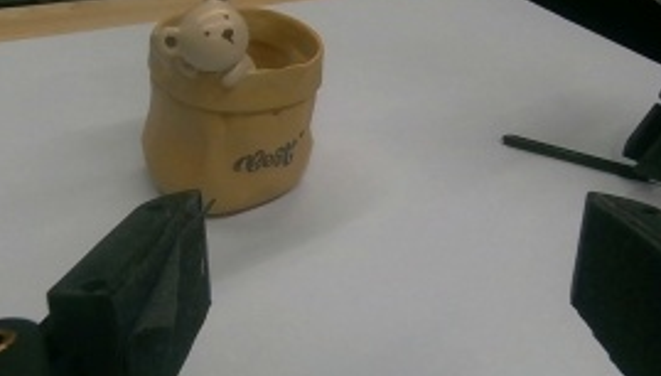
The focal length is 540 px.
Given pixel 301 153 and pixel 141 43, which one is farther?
pixel 141 43

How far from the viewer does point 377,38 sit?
47.0cm

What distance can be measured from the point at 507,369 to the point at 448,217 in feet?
0.312

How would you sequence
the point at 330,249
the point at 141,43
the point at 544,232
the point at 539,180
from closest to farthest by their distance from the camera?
the point at 330,249 < the point at 544,232 < the point at 539,180 < the point at 141,43

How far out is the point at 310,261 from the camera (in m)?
0.250

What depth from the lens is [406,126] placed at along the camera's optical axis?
1.192 feet

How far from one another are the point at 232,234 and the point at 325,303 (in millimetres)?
58

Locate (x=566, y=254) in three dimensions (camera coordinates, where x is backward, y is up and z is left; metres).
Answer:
(-0.288, -0.036, -0.129)

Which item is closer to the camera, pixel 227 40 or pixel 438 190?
pixel 227 40

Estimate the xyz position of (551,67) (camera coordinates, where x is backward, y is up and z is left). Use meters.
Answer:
(-0.487, 0.111, -0.203)

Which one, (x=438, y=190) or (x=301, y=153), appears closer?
(x=301, y=153)

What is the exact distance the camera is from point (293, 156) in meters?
0.265

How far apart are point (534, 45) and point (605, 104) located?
0.107 metres

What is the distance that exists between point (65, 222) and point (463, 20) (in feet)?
1.421

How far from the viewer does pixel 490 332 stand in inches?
9.28

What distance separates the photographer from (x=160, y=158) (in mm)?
250

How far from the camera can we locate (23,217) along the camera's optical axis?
0.241 m

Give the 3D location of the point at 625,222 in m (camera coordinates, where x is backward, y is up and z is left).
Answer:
(-0.084, -0.005, -0.047)

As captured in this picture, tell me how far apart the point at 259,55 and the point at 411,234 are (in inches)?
4.86

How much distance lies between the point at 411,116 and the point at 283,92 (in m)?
0.159

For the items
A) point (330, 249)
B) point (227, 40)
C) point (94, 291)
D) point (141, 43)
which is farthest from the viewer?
point (141, 43)

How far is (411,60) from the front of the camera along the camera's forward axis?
44.7 centimetres

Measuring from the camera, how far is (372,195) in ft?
0.977
